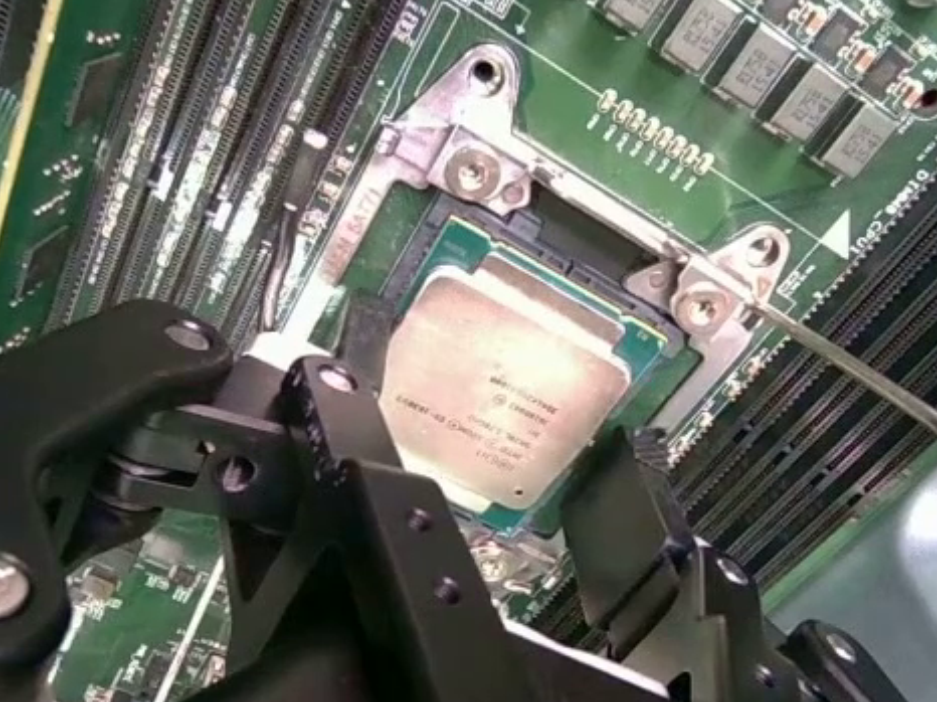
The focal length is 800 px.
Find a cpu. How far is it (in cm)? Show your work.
Pixel: (503, 385)
Edge pixels: (398, 326), (594, 436)
Size in pixels = √((594 - 398)² + (436 - 326)²) = 225 px
Real size ≈ 4.3 cm
Distance = focal length × real size / size in pixels = 800 × 4.3 / 225 = 15.3 cm
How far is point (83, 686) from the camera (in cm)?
20.8
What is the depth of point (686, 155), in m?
0.128
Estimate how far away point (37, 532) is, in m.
0.068
